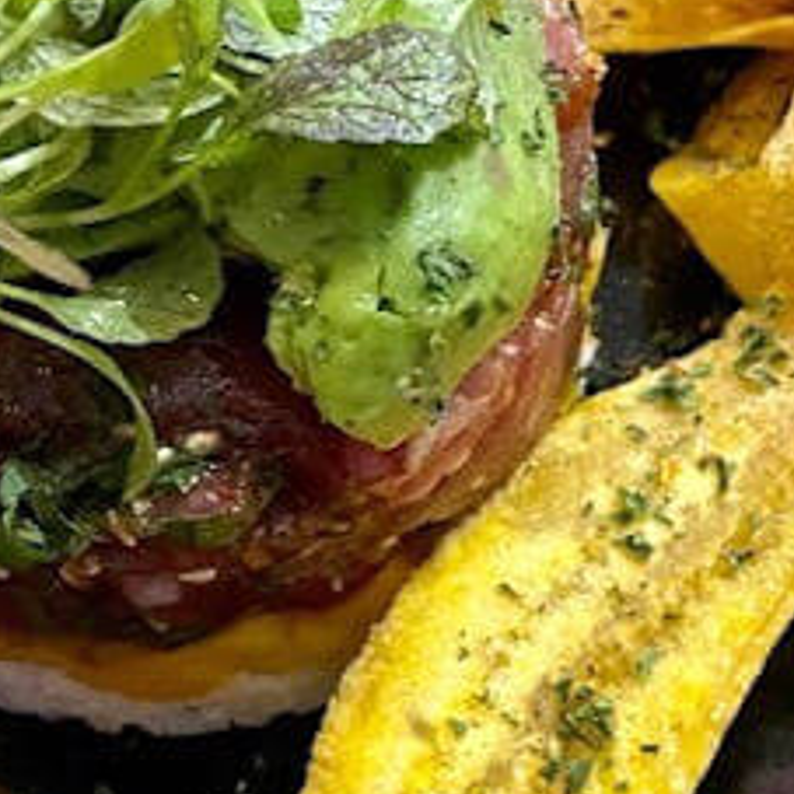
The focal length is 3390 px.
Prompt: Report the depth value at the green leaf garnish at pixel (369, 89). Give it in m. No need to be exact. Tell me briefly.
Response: The green leaf garnish at pixel (369, 89) has a depth from the camera of 0.45 meters.

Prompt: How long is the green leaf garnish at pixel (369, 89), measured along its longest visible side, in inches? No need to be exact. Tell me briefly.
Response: In real life, the green leaf garnish at pixel (369, 89) is about 1 inch long.

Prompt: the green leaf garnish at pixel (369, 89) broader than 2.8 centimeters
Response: No.

